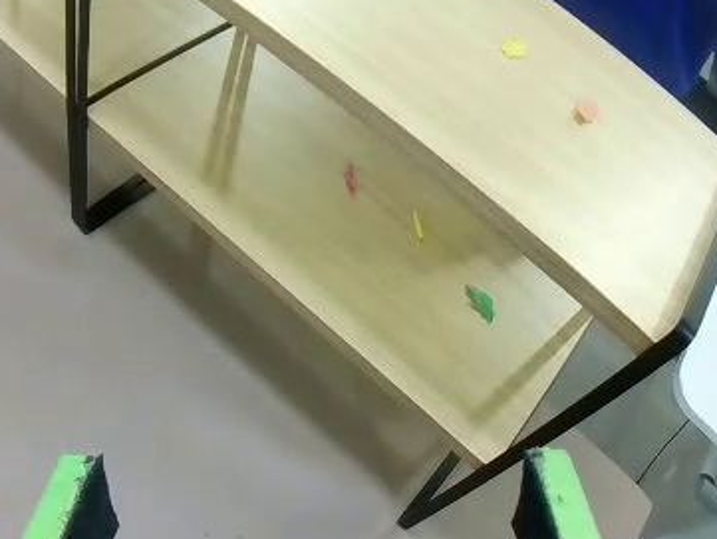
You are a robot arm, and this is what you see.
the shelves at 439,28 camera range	39.4 cm
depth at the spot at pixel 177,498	54.2 cm
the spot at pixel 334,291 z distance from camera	49.6 cm
